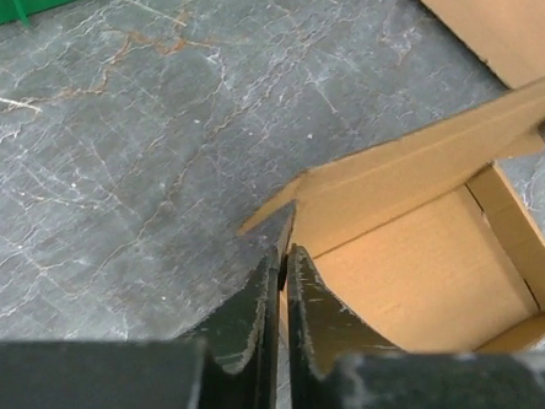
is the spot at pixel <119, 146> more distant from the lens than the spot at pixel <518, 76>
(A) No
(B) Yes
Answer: A
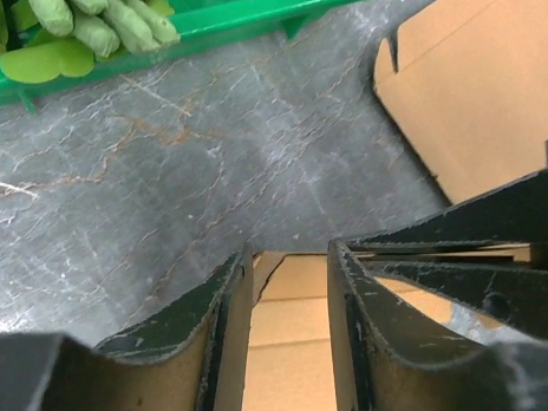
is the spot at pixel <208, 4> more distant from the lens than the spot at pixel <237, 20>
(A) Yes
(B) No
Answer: A
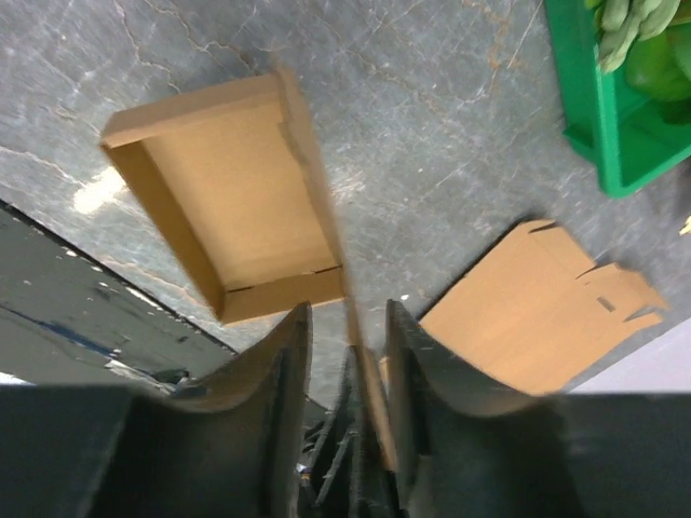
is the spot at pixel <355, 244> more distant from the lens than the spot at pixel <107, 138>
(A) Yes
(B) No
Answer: A
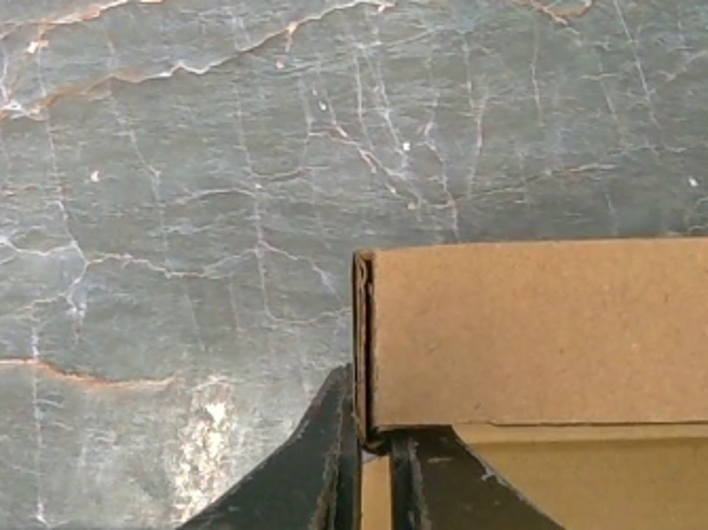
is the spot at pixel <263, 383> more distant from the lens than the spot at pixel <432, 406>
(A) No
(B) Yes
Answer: B
